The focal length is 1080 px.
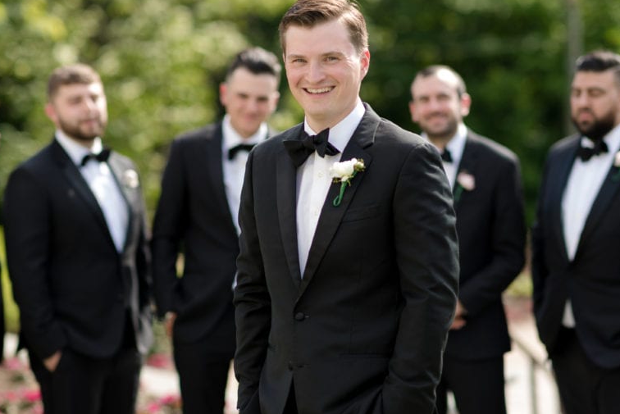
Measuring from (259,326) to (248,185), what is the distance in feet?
1.61

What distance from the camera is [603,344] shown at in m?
5.15

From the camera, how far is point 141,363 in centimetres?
580

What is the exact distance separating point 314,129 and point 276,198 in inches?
10.6

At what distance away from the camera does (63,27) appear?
13861 mm

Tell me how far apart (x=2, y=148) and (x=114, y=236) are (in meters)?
11.9

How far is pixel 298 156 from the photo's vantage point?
3.57m

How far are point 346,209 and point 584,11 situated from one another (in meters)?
21.7

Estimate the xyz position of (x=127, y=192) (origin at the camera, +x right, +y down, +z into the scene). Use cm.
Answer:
(-99, -8, 584)

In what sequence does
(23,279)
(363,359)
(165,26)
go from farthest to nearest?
1. (165,26)
2. (23,279)
3. (363,359)

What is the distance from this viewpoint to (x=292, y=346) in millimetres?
3469

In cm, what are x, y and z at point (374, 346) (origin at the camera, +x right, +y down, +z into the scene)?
(20, 44, 341)

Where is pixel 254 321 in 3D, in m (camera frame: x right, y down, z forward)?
(-0.19, 0.40, 3.71)

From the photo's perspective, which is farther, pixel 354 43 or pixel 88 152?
pixel 88 152

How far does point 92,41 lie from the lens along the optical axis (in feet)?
59.2

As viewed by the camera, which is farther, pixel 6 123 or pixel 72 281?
pixel 6 123

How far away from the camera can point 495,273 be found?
5.52 metres

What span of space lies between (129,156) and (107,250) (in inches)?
426

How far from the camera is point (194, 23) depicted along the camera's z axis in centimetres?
1842

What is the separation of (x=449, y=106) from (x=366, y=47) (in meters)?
2.21

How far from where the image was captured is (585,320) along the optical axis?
205 inches

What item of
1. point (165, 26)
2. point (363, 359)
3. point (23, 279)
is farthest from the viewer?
point (165, 26)

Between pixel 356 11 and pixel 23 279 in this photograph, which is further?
pixel 23 279
